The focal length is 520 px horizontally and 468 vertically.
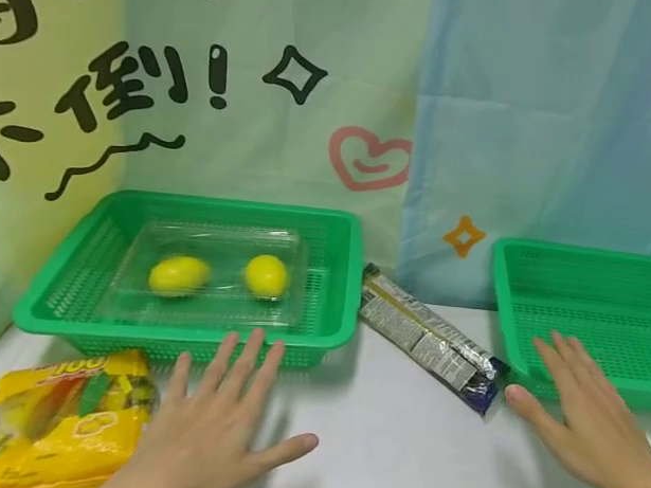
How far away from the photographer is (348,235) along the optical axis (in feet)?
2.39

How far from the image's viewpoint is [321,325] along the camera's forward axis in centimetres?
70.9

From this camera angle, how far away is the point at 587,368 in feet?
1.58

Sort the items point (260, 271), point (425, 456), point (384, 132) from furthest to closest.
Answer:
point (260, 271) > point (384, 132) > point (425, 456)

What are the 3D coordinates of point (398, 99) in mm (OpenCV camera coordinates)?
(89, -196, 626)

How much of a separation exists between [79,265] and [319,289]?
292 mm

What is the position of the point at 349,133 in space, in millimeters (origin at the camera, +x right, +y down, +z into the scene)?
(31, -155, 663)

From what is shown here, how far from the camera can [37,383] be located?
58.0 cm

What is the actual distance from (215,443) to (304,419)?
0.19 metres

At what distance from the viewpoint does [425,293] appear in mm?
809

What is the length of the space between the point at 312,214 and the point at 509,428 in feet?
1.33

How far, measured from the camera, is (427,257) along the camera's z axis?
76.6 centimetres

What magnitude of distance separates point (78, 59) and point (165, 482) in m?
0.45

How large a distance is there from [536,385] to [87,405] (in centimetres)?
45.9

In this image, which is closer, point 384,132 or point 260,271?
point 384,132

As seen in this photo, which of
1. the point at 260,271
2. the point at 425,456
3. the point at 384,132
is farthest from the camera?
the point at 260,271

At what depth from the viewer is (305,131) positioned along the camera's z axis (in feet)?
2.22

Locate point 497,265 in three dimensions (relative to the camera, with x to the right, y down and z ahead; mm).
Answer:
(231, 32, 680)

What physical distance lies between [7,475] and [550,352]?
1.659ft

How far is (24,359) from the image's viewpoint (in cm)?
67.3

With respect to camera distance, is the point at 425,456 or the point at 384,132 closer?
the point at 425,456

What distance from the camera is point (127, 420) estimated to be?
1.797 ft
